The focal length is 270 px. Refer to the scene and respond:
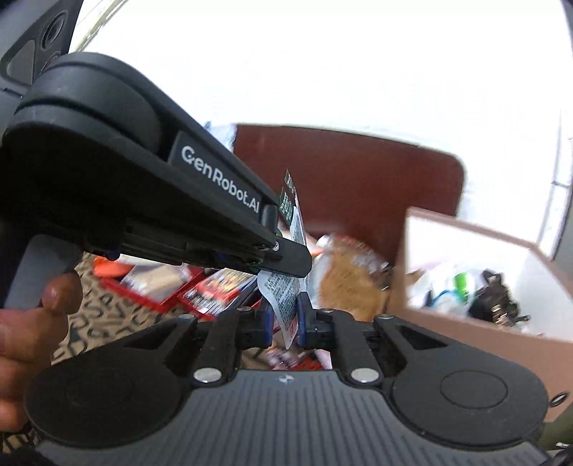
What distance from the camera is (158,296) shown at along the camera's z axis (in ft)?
1.12

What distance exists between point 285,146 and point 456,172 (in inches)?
13.16

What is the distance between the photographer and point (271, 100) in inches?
21.60

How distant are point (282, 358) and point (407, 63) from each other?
21.03 inches

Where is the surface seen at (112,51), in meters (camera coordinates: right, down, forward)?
(-0.798, -0.833, 0.794)

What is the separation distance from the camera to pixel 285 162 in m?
0.54

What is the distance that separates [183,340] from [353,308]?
0.24 m

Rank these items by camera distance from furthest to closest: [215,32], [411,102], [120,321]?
1. [215,32]
2. [411,102]
3. [120,321]

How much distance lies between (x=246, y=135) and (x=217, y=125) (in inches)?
3.79

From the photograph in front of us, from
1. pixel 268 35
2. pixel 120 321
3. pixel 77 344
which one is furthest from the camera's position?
pixel 268 35

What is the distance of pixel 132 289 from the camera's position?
328 mm

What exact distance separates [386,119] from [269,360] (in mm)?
454

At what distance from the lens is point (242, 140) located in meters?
0.57

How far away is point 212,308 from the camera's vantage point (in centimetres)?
32.1

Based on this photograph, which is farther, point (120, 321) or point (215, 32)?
point (215, 32)

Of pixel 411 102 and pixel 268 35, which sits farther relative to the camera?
pixel 268 35

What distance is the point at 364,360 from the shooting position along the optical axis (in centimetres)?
6.2

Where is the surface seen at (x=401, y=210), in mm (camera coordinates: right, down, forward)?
(202, -43, 444)

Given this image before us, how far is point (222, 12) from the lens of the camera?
0.53 metres

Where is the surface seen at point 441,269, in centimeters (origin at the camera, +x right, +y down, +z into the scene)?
(21.5, 4.8, 33.0)

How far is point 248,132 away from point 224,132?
0.246 ft

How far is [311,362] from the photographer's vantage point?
0.27 metres

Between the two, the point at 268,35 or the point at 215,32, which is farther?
the point at 215,32
